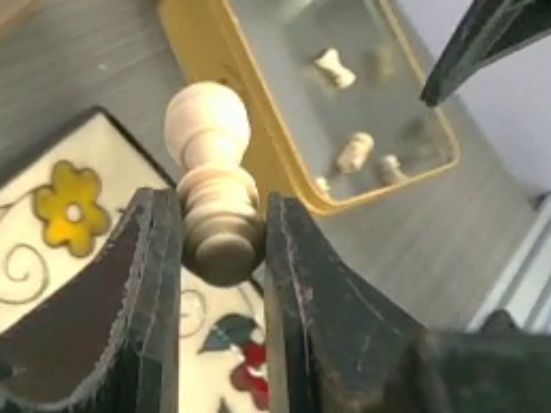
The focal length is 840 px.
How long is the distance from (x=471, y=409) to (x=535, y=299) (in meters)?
0.734

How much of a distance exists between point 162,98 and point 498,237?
0.355 metres

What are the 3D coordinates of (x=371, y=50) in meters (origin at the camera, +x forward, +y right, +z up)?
(0.659, 0.076, 0.125)

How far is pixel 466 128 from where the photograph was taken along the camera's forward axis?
30.50 inches

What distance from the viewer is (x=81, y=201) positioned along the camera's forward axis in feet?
1.404

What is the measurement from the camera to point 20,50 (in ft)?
1.481

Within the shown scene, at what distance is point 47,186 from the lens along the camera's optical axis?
413mm

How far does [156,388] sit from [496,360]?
0.162ft

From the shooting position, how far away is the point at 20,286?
389mm

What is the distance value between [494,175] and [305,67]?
0.246m

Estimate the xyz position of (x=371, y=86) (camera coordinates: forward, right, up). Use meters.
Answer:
(0.661, 0.075, 0.096)

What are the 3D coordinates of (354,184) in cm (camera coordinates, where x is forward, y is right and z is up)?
(61.2, 5.6, 1.7)

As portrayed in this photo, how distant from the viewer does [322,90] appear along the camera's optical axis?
2.067ft

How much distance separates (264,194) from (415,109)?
0.195 m

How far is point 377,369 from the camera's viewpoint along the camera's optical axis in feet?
0.247

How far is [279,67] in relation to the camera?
1.976ft

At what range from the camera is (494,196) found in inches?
29.93
